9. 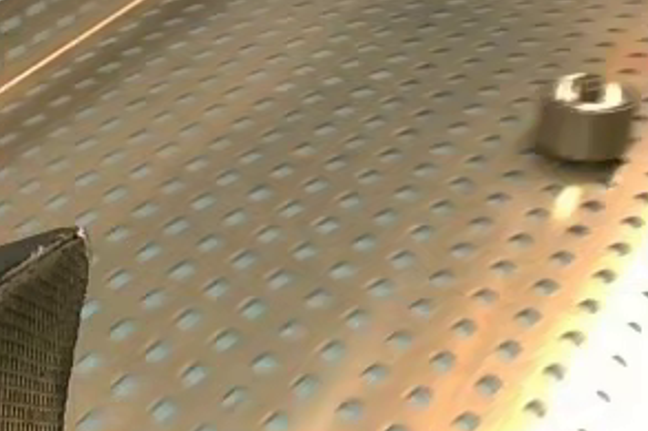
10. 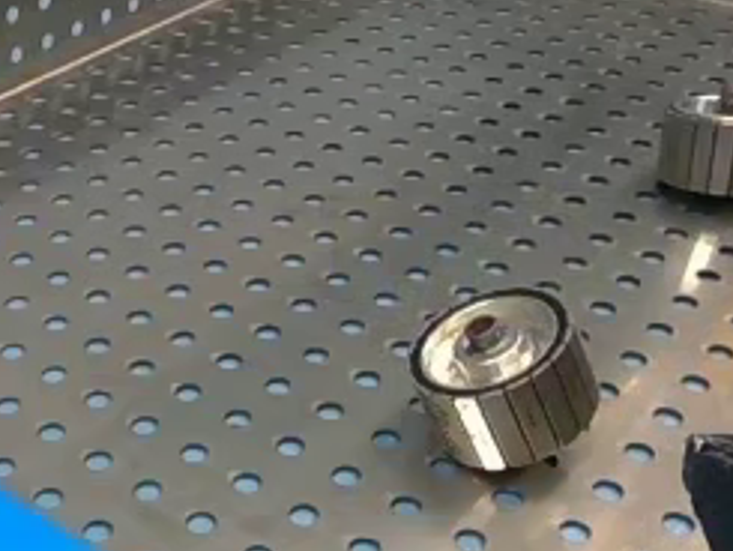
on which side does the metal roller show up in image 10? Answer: right
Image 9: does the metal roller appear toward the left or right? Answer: right
